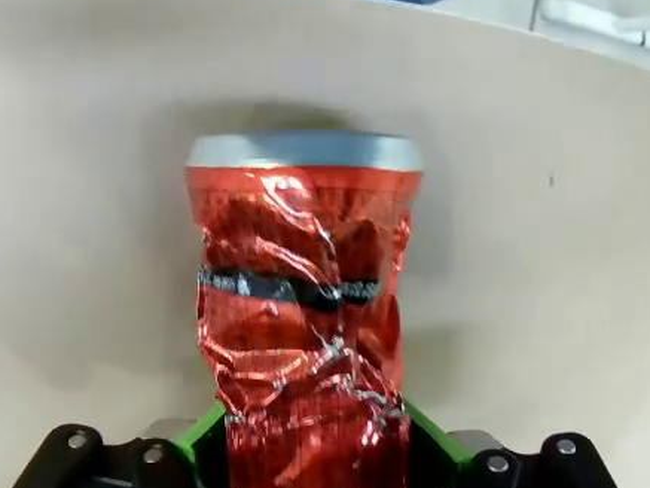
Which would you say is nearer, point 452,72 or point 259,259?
point 259,259

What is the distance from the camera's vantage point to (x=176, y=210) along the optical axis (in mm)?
159

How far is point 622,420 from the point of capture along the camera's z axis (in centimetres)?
20.6

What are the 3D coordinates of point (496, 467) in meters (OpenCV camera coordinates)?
(0.034, 0.043, 0.096)

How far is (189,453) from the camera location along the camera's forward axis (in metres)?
0.101

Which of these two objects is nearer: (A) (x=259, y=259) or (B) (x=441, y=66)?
(A) (x=259, y=259)

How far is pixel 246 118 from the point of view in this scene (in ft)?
0.496

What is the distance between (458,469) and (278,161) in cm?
7.1

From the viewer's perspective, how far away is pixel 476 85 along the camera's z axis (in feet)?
0.506

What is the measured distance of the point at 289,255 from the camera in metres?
0.107

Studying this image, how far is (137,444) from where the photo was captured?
0.101 m

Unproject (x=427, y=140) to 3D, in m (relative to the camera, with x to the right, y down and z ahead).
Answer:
(0.030, -0.030, 0.152)

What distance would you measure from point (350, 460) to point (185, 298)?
83mm

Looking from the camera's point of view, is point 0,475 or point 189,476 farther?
point 0,475

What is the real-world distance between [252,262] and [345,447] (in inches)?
1.66

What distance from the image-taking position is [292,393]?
105mm

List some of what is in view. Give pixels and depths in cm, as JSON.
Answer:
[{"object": "dented red can", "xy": [308, 339], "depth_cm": 10.7}]

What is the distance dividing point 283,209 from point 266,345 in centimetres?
2.8
